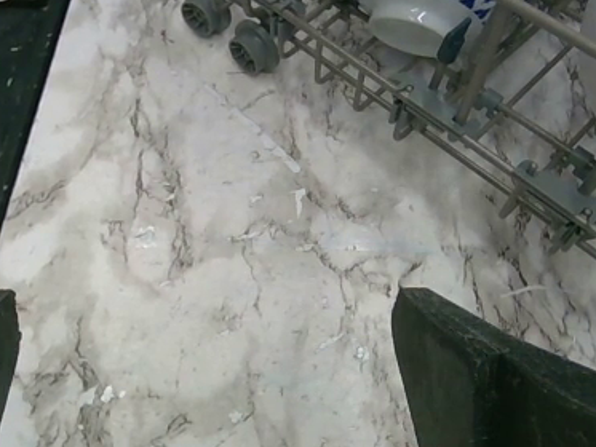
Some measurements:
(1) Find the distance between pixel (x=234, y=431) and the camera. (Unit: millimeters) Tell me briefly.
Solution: The range from the camera to pixel (x=234, y=431) is 314 millimeters.
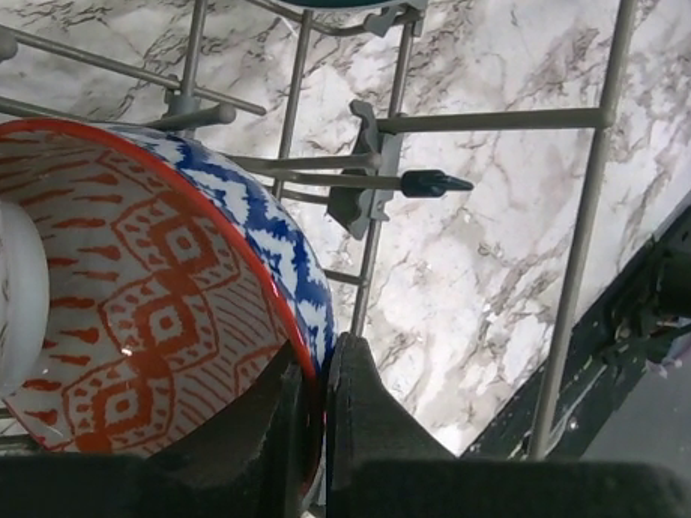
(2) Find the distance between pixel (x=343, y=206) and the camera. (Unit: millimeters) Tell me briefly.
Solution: The range from the camera to pixel (x=343, y=206) is 215 millimeters.
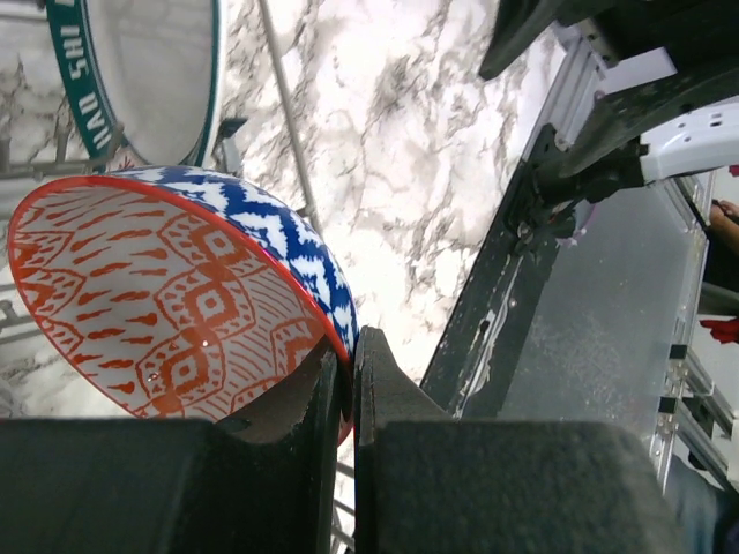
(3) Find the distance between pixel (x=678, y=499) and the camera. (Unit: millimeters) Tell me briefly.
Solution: The range from the camera to pixel (x=678, y=499) is 817 millimeters.
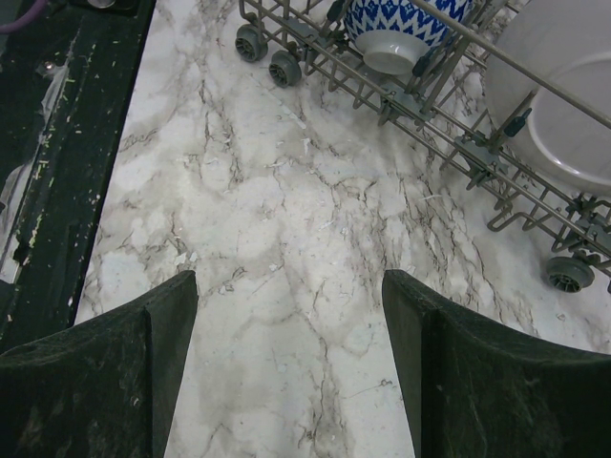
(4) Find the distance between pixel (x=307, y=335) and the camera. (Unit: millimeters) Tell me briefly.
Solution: The range from the camera to pixel (x=307, y=335) is 307 millimeters.
